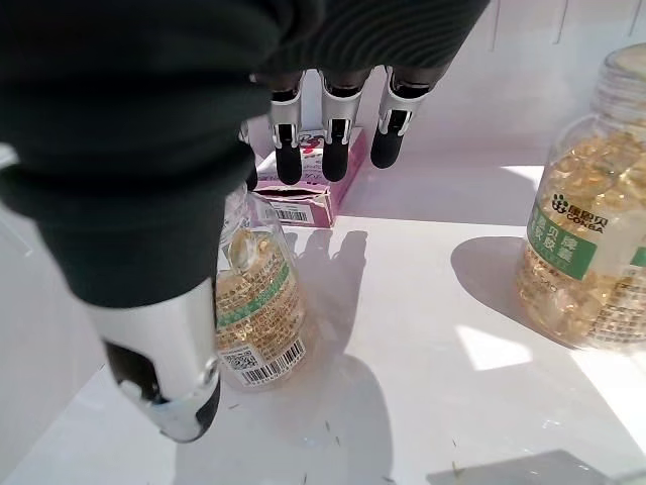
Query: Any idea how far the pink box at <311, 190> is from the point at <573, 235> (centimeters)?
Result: ~14.6 cm.
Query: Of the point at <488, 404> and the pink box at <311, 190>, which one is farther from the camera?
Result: The pink box at <311, 190>.
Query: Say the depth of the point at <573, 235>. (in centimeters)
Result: ~11.0 cm.
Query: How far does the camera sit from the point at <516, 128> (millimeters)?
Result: ~268 mm.
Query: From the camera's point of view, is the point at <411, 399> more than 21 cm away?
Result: No.
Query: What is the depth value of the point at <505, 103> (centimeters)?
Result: ~26.0 cm.
